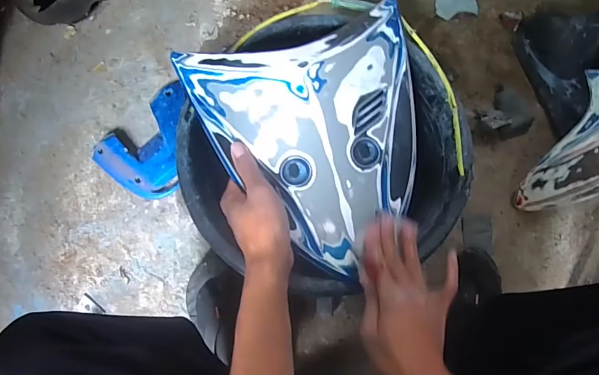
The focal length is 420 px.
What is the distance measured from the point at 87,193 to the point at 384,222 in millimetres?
574

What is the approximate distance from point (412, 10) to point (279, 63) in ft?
1.476

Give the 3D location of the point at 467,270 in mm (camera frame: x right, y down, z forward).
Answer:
(303, 140, 701)

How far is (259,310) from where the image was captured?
14.32 inches

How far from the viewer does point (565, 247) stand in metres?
0.679

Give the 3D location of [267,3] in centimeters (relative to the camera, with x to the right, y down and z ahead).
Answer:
(-6.5, -36.7, 77.2)

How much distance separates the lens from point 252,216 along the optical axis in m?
0.402

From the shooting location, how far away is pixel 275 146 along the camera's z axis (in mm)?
426

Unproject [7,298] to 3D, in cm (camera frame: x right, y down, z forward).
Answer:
(-60.6, 19.2, 68.9)

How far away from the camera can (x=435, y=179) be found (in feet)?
1.635

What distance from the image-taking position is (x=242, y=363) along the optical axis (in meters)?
0.341

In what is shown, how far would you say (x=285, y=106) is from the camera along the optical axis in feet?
1.385

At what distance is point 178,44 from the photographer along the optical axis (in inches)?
30.20

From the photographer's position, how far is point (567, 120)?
692 mm

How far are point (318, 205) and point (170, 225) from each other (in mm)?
379
